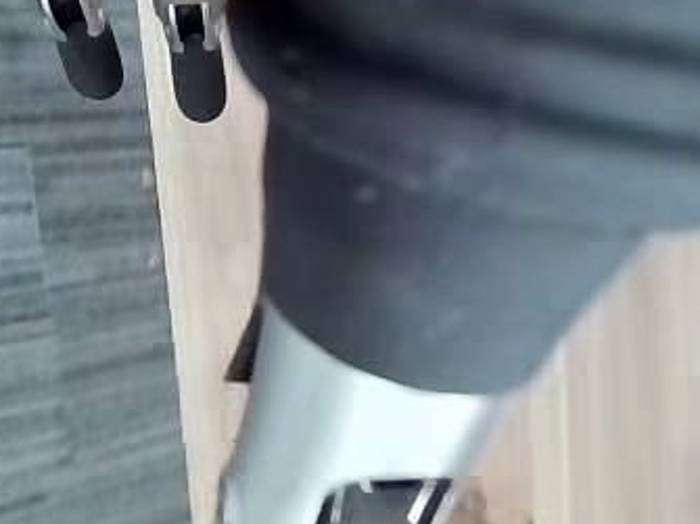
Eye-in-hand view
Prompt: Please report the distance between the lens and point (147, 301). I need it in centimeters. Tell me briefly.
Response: Estimated at 61.8 centimetres.

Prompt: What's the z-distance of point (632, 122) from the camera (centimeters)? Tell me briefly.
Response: Close to 4.6 centimetres.

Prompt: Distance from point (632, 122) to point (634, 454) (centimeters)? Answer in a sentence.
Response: It comes to 26.5 centimetres.

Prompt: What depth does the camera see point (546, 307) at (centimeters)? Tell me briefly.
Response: About 5.3 centimetres from the camera.

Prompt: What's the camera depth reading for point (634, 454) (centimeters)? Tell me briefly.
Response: Close to 27.8 centimetres.

